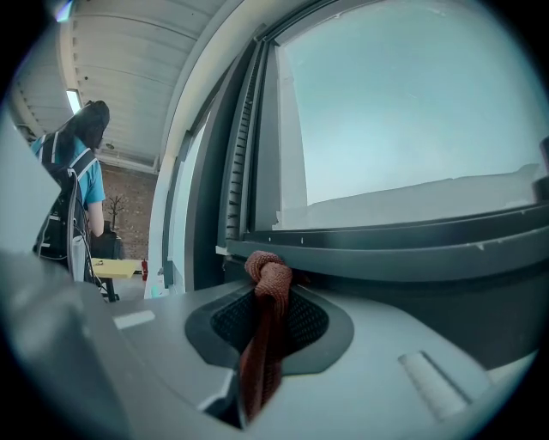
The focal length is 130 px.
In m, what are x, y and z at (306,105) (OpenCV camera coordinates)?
(0.058, -0.204, 0.192)

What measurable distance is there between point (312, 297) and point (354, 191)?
0.122 meters

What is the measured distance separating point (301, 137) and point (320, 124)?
3.7 cm

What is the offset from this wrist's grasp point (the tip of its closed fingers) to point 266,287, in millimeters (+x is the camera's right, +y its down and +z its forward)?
(1, -5, -25)

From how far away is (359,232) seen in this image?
0.251ft

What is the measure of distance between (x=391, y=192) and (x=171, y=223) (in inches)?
77.16

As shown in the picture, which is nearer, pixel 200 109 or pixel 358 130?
pixel 358 130

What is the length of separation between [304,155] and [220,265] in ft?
0.674

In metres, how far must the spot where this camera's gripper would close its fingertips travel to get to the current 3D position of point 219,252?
0.078

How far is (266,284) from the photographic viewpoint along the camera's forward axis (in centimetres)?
8.3

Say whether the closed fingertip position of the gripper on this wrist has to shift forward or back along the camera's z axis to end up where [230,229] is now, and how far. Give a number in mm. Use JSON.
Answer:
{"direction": "forward", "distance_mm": 48}

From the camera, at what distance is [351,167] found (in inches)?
5.43

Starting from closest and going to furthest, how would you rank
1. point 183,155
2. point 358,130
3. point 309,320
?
point 309,320, point 358,130, point 183,155

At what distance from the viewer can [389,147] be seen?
107 mm

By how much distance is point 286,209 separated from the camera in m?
0.199

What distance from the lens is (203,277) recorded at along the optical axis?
0.503 feet

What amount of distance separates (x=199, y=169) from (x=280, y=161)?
135 millimetres

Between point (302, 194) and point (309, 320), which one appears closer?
point (309, 320)

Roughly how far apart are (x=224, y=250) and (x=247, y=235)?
3.3 centimetres

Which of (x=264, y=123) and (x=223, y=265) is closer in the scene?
(x=223, y=265)

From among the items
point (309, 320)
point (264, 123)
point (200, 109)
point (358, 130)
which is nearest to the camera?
point (309, 320)

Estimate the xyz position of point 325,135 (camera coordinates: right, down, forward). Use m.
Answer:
(0.074, -0.118, 0.165)

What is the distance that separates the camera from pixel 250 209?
0.559ft

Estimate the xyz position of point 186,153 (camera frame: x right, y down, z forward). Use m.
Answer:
(-1.246, -0.887, 1.520)

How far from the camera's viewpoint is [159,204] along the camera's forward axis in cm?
189.6

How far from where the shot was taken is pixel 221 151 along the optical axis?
184mm

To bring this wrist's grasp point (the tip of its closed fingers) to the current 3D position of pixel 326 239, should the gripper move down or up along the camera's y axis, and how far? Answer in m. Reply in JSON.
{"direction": "up", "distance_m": 0.036}
